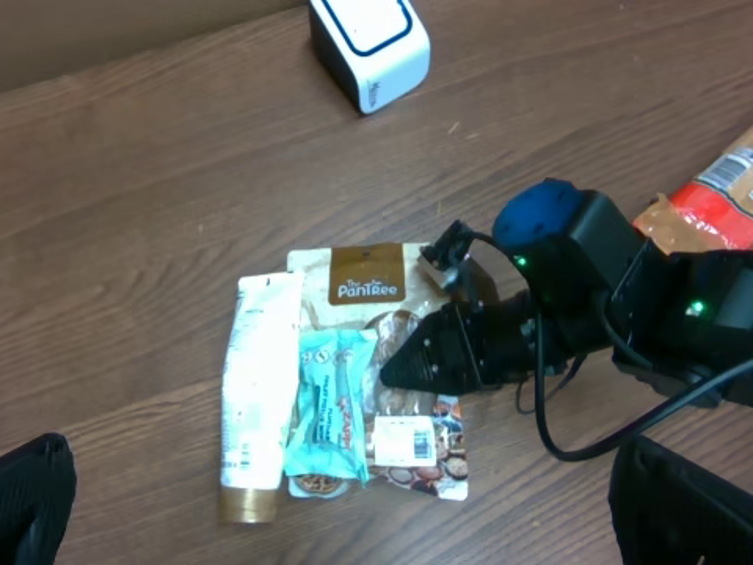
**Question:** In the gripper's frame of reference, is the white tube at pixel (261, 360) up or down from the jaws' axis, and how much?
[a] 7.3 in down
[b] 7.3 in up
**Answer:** a

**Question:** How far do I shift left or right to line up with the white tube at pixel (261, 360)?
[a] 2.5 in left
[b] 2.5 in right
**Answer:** a

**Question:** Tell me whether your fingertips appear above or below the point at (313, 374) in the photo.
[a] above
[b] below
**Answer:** b

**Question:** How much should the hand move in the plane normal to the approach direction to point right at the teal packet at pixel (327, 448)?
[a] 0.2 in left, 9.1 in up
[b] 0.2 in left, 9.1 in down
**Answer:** b

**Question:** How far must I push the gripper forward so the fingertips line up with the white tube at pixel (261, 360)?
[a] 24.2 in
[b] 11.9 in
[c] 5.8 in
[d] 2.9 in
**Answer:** b

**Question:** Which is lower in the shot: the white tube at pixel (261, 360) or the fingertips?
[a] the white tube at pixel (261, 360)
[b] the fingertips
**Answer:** b

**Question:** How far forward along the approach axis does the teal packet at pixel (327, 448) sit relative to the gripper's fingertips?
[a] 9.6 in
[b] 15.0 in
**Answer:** a

